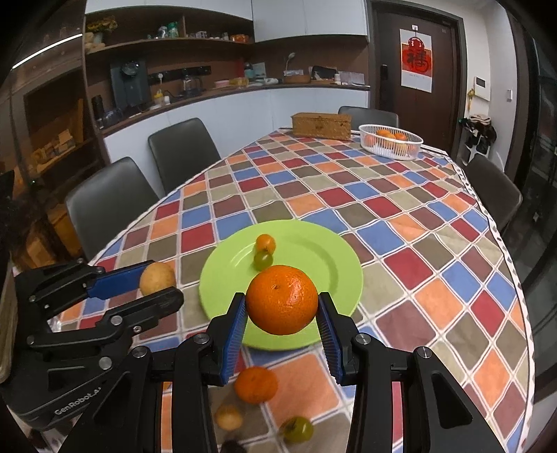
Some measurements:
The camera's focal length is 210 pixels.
Input: Relative to the camera, is the spot at pixel (x=250, y=404) nearer than the spot at pixel (x=134, y=147)?
Output: yes
Input: Is the spot at pixel (x=220, y=102) less than 60 cm out from the lens?
Output: no
Input: Report the point-to-point distance between the spot at pixel (x=356, y=361) and the spot at pixel (x=134, y=147). Round it. Tell me briefly.
Output: Just about 112 cm.
Input: How far from the camera would you say the spot at pixel (x=314, y=70) is? Round it. Tell me briefly.
Output: Approximately 154 cm.
